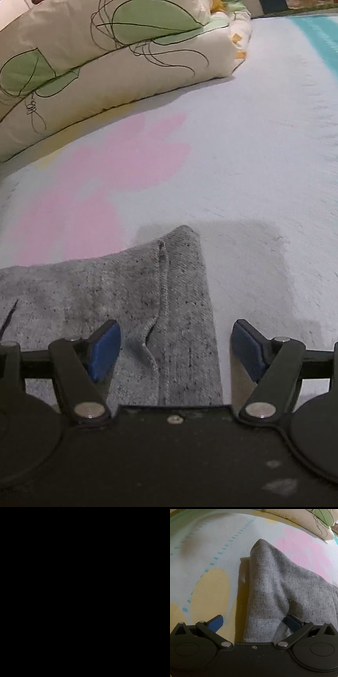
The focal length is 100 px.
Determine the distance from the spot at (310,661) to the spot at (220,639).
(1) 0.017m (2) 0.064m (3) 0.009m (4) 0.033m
(2) 0.064m
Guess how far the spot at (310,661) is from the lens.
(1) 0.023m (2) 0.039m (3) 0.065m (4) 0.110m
(2) 0.039m
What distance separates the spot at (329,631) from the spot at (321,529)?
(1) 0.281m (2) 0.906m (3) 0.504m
(3) 0.504m
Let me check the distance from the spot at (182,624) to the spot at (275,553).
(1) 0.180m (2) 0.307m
(1) 0.180m
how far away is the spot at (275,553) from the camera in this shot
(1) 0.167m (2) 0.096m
(1) 0.167m
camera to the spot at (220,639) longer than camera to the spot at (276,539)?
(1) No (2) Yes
(1) No
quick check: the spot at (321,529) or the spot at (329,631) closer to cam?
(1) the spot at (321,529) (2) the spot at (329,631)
(2) the spot at (329,631)
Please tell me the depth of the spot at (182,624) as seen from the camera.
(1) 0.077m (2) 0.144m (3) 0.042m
(1) 0.077m
